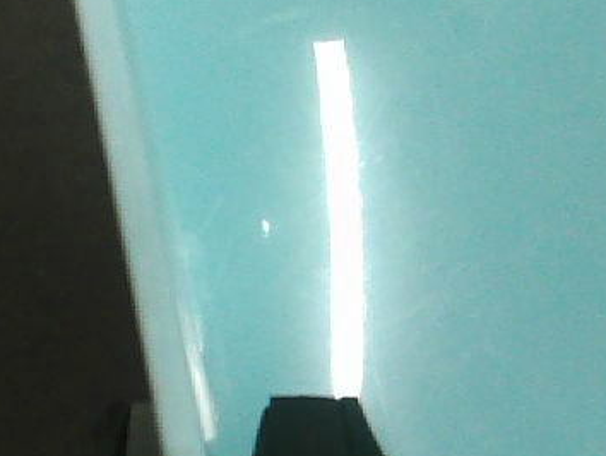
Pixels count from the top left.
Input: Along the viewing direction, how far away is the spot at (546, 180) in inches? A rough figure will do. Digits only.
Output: 8
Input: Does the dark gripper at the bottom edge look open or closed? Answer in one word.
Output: Closed
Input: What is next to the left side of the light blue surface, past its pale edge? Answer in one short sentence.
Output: A dark area is next to the left side of the light blue surface.
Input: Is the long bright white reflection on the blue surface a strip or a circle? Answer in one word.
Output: Strip
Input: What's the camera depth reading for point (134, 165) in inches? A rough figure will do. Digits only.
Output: 6
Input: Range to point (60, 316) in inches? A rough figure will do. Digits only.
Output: 19
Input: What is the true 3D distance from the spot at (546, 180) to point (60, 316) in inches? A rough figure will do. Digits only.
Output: 14
